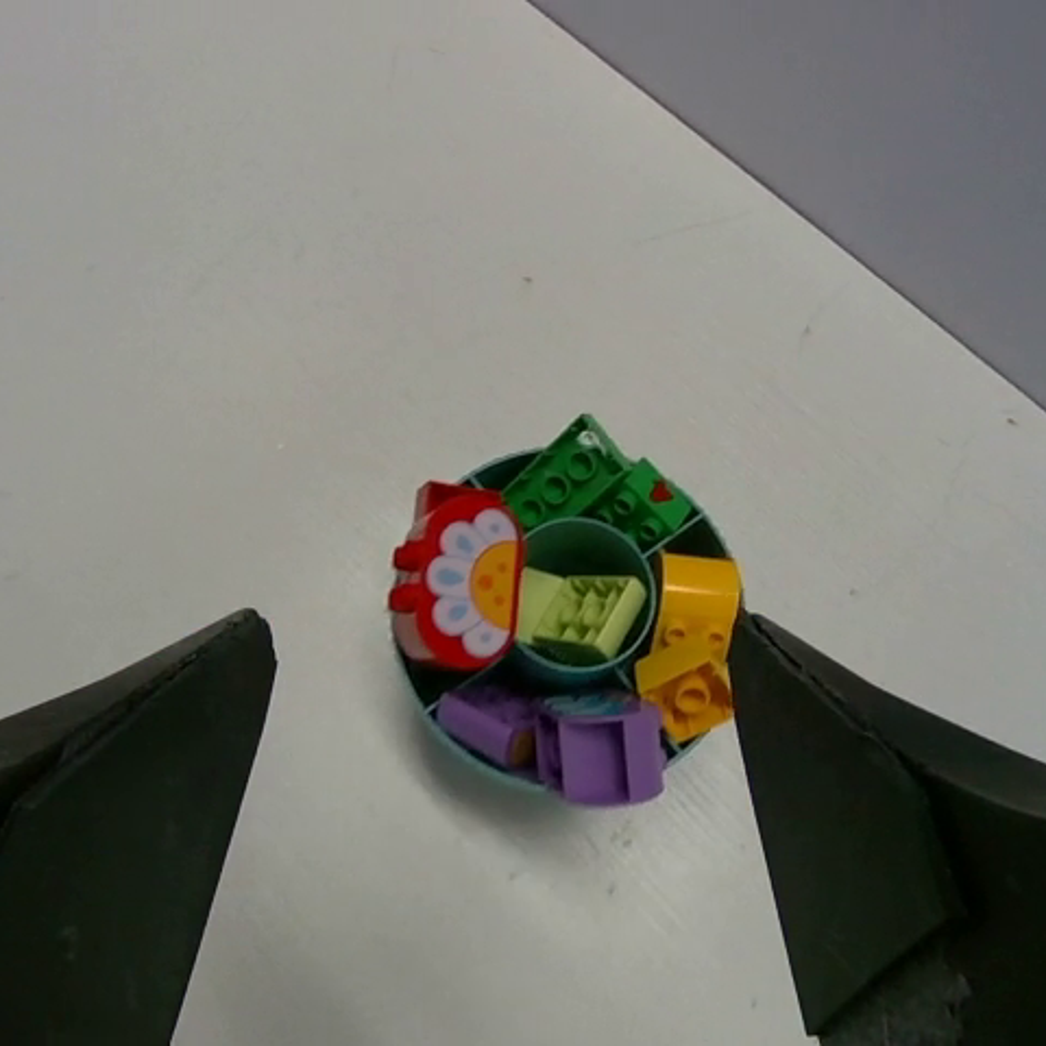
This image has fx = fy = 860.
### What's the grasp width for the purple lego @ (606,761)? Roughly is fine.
Around 3 centimetres.

